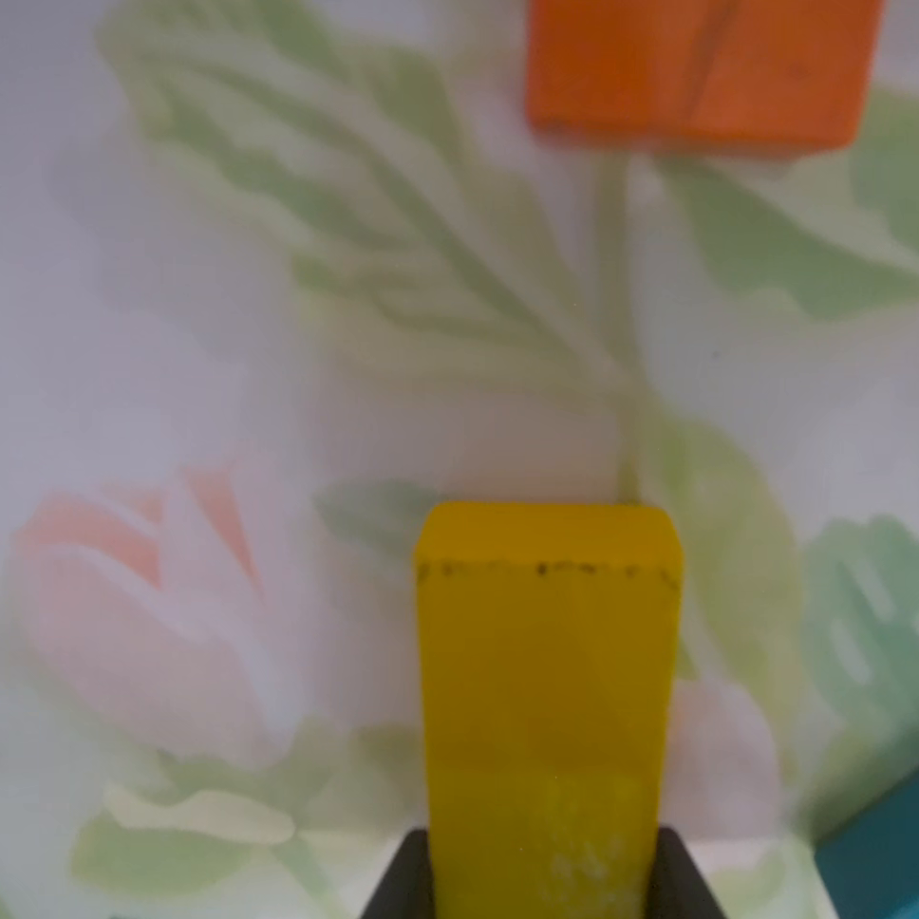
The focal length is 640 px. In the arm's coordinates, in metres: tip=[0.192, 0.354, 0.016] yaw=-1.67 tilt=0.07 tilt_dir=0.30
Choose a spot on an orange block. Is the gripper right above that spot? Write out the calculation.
Orange block: at (704, 19)
Where the gripper would land: (546, 838)
Gap right in the picture ≈ 0.013 m
Gap up in the picture ≈ 0.096 m
Picture right, in the arm's axes = (cos(yaw), sin(yaw)) = (cos(-1.67), sin(-1.67)) = (-0.099, -0.995)
Picture up, in the arm's axes = (-sin(yaw), cos(yaw)) = (0.995, -0.099)
Move = gap right × picture right + gap up × picture up = 0.013 × (-0.099, -0.995) + 0.096 × (0.995, -0.099) = (0.094, -0.022) m
Goal = tip + move = (0.192, 0.354) + (0.094, -0.022) = (0.286, 0.332) m
Length of the move = √(0.094² + (-0.022)²) = 0.097 m
Lined up (within 0.02 m)? 0.097 ≥ 0.02, so no
